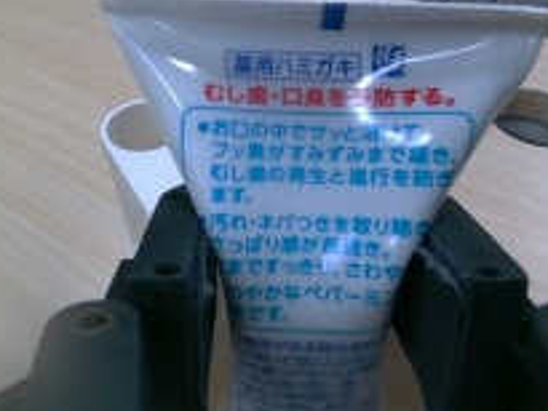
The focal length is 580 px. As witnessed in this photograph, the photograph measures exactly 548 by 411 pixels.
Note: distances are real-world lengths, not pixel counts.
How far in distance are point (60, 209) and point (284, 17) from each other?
0.676ft

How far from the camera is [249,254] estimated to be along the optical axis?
8.3 centimetres

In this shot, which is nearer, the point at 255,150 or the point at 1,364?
the point at 255,150

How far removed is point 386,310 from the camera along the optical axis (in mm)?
85

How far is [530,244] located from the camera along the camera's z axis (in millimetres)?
247

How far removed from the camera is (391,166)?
0.08m

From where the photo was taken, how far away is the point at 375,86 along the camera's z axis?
0.08 m

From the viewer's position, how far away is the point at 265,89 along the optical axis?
7.9 cm

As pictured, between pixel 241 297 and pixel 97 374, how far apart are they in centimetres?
2.8

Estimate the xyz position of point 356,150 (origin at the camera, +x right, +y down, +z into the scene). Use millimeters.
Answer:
(11, -8, 80)

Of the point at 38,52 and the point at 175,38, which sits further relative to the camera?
the point at 38,52

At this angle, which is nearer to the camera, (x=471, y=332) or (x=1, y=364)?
(x=471, y=332)

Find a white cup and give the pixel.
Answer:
[132,145]

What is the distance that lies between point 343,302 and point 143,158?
6.2cm

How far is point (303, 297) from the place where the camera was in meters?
0.08

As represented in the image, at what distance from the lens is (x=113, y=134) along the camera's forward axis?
0.14 m

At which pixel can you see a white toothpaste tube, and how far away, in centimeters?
[327,113], 7.9 centimeters

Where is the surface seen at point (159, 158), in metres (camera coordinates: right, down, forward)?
(-0.025, -0.010, 0.124)

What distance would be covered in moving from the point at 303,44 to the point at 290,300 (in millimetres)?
36
